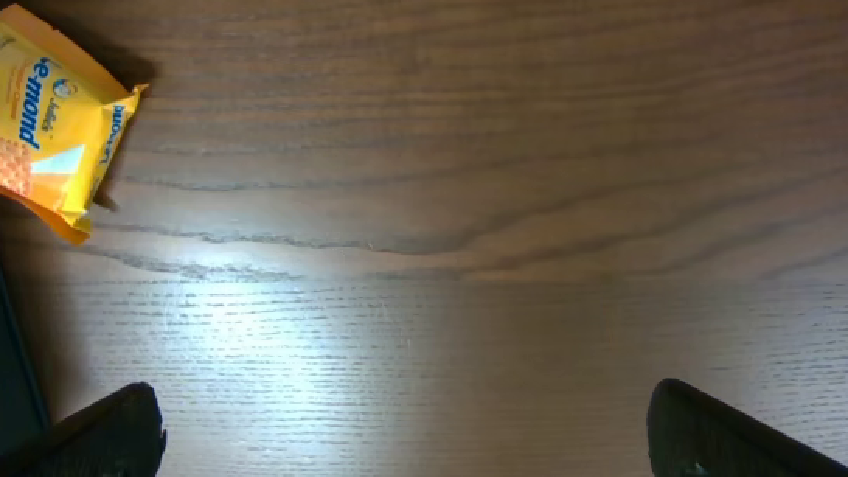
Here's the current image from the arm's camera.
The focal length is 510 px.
Operator: To point the jaws dead-on at the crinkled yellow snack packet at (53, 107), how much should they move horizontally and vertically in the tool frame?
Robot: left: 0.136 m / up: 0.035 m
Operator: How far forward along the gripper's pointing direction does the crinkled yellow snack packet at (53, 107) sit relative to the gripper's fingertips?
Robot: approx. 0.128 m
